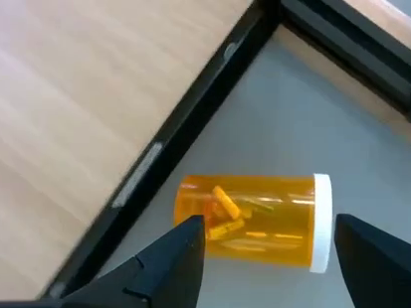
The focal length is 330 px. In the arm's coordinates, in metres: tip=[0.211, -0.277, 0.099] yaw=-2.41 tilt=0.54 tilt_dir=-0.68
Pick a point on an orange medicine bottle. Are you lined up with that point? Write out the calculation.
Orange medicine bottle: at (254, 222)
Spot straight below the gripper: (277, 233)
Offset right in the image ~ -0.009 m
Offset up in the image ~ 0.004 m
Image right, in the arm's axes = (cos(yaw), sin(yaw)) = (cos(-2.41), sin(-2.41)) = (-0.744, -0.668)
Image up, in the arm's axes = (-sin(yaw), cos(yaw)) = (0.668, -0.744)
Move = offset right * image right + offset up * image up = -0.009 * (-0.744, -0.668) + 0.004 * (0.668, -0.744) = (0.009, 0.003) m
Target = tip + move = (0.211, -0.277) + (0.009, 0.003) = (0.220, -0.274) m
Length of the move = sqrt(0.009**2 + 0.003**2) = 0.009 m
Lined up (within 0.02 m)? 0.009 < 0.02, so yes
